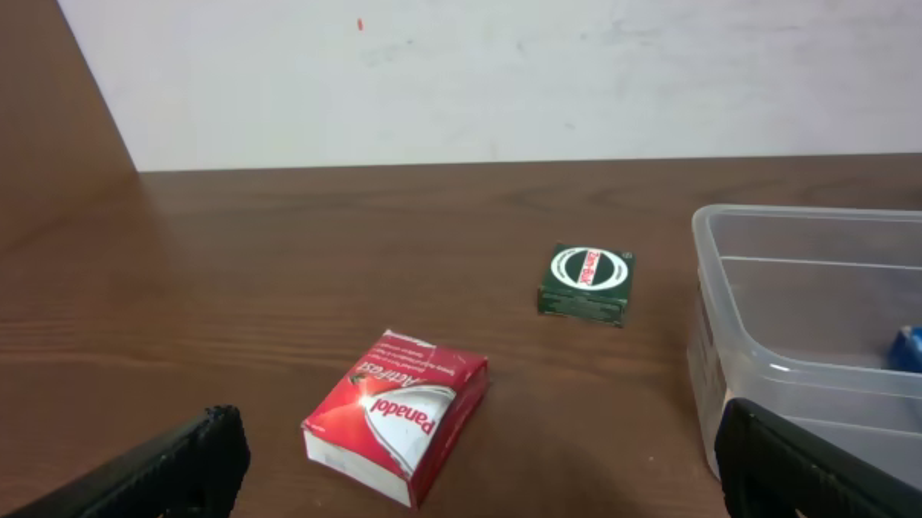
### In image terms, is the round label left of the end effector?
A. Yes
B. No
B. No

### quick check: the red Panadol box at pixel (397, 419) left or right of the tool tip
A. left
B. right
A. left

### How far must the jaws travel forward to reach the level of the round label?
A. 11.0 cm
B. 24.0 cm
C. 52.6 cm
B. 24.0 cm

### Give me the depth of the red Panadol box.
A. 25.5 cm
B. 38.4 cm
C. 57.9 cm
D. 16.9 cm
A. 25.5 cm

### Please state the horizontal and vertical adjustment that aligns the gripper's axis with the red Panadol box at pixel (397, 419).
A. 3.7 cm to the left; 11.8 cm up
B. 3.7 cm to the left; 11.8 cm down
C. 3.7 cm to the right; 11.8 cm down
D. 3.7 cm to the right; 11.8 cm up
B. 3.7 cm to the left; 11.8 cm down

